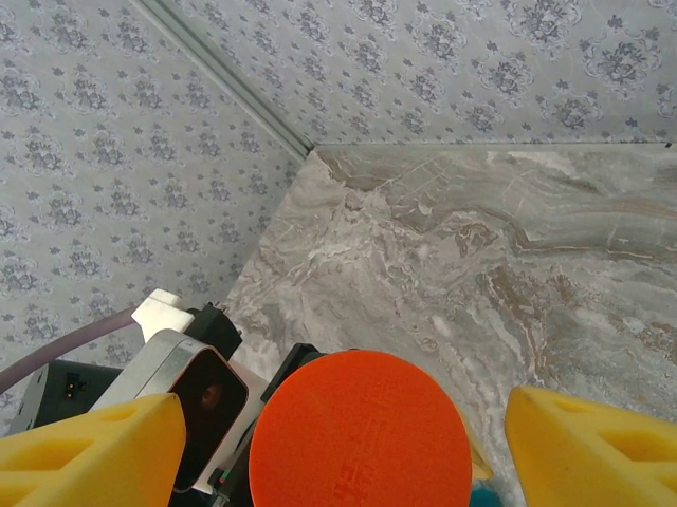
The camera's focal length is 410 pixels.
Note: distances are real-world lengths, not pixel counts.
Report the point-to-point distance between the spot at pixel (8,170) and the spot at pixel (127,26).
28.4 centimeters
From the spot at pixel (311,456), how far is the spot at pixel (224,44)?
75.3 centimeters
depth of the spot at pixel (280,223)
79.1 centimeters
